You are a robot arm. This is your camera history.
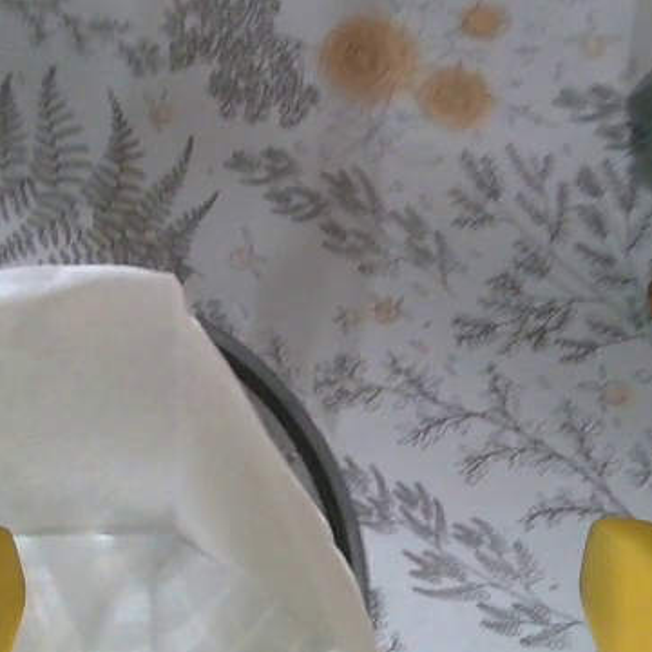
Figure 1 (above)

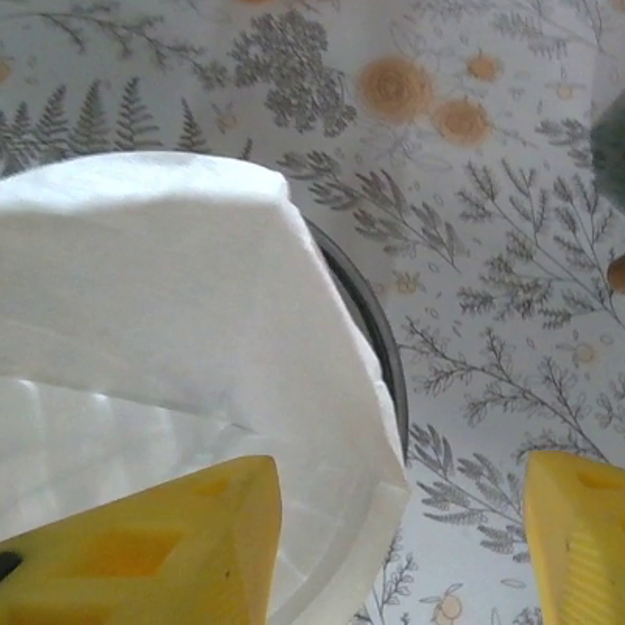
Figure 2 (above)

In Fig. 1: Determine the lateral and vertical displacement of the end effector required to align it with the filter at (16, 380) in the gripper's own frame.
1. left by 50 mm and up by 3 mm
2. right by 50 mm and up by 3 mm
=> 1.
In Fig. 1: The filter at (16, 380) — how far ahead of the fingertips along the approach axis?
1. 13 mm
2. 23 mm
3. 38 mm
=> 3.
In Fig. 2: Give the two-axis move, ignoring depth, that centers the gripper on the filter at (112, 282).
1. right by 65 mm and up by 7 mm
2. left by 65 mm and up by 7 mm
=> 2.
